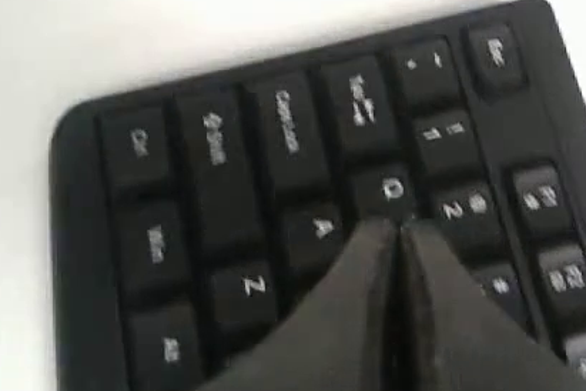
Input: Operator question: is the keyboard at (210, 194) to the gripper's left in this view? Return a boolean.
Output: True
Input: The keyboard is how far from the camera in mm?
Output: 172
